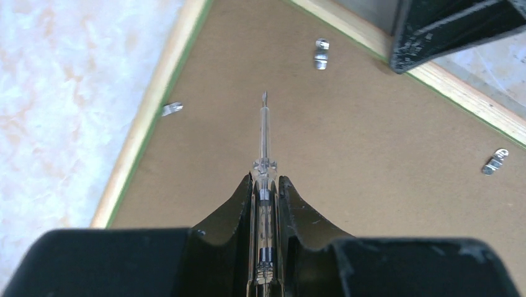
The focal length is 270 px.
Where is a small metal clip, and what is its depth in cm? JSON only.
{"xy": [501, 154], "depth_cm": 21.1}
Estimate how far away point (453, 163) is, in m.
0.218
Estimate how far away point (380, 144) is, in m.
0.220
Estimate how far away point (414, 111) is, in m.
0.211
